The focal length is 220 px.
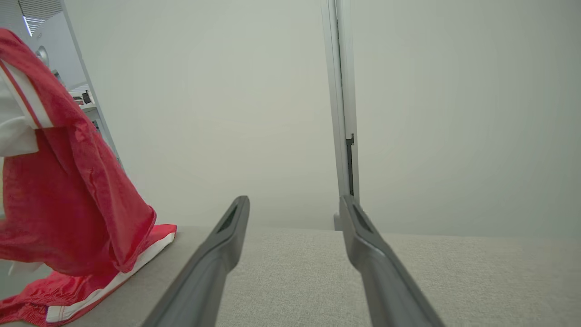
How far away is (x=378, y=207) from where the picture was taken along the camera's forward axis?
691 mm

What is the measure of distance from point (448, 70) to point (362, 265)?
25.19 inches

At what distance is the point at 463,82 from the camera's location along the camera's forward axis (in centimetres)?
52.2

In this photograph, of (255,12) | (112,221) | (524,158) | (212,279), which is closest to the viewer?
(212,279)

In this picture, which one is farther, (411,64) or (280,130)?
(280,130)

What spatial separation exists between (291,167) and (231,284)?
0.471 meters

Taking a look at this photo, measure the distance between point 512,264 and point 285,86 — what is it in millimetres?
626

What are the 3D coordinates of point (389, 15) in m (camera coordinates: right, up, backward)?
(0.237, 0.399, -0.526)

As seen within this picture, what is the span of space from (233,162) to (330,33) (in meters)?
0.502

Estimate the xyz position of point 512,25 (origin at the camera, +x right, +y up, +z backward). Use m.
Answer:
(0.484, 0.342, -0.457)

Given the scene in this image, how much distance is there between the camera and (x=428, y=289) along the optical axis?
10.55 inches

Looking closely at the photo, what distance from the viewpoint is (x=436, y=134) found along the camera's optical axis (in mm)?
577

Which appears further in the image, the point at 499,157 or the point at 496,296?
the point at 499,157

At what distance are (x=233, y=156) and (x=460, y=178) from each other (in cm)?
69.4

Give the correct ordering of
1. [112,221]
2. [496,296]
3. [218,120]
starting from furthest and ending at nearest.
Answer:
[218,120] > [112,221] > [496,296]

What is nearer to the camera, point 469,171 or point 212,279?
point 212,279

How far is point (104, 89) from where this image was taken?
2.881ft

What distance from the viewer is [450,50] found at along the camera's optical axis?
0.510 m

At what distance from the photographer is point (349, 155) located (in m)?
0.680

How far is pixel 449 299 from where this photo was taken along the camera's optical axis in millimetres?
249

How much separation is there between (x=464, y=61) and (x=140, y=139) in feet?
3.616

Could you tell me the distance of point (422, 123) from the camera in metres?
0.579

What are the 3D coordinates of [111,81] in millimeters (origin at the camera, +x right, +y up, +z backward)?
(-703, 392, -853)
